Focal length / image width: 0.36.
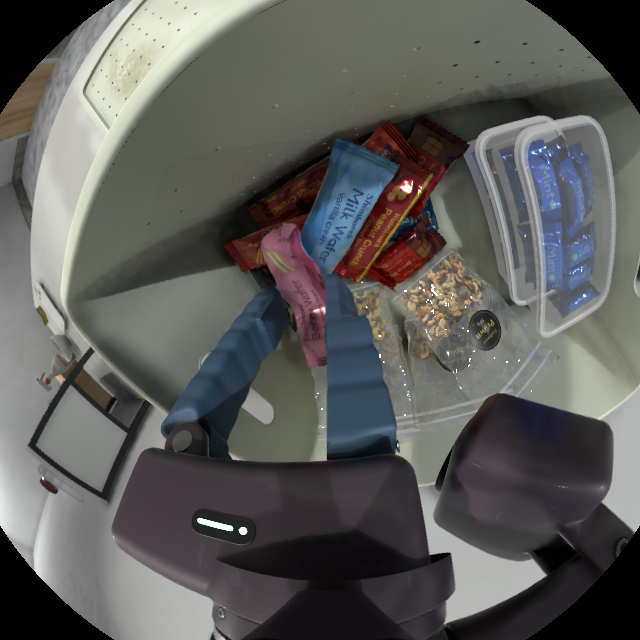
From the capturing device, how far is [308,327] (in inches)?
8.70

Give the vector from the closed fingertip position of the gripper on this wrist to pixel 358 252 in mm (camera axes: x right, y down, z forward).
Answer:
(28, -40, 10)

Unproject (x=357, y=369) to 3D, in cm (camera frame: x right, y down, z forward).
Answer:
(1.4, 1.9, 8.5)

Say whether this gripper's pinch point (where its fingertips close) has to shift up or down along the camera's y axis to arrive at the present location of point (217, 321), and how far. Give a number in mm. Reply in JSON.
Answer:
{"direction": "down", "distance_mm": 23}

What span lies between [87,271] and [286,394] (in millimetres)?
209

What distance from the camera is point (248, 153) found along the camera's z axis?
8.8cm

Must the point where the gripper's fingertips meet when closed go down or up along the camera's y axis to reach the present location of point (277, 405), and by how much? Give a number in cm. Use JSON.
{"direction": "down", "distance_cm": 10.7}

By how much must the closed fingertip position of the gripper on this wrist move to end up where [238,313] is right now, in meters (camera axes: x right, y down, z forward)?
(-0.083, 0.016, 0.013)

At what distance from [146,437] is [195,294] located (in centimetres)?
65.5

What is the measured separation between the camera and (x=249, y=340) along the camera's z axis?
14.2cm

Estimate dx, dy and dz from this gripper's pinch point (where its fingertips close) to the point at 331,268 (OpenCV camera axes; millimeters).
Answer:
(4, -26, 15)

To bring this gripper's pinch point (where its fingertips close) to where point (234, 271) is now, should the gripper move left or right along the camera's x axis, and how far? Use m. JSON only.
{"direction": "left", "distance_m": 0.092}

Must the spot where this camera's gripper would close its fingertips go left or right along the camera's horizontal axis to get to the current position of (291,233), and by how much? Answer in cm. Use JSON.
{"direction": "left", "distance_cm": 2.7}

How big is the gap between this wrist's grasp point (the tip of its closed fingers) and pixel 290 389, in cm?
11.6

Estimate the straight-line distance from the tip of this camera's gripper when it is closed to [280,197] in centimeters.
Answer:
10.6

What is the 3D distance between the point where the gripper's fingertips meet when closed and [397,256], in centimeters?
8.2

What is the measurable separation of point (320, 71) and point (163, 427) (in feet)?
0.488

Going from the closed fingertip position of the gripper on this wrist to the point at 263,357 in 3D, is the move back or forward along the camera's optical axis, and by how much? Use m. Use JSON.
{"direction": "back", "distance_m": 0.035}

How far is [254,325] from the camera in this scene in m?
0.148

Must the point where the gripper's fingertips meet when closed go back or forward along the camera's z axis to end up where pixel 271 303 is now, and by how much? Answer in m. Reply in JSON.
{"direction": "back", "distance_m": 0.026}
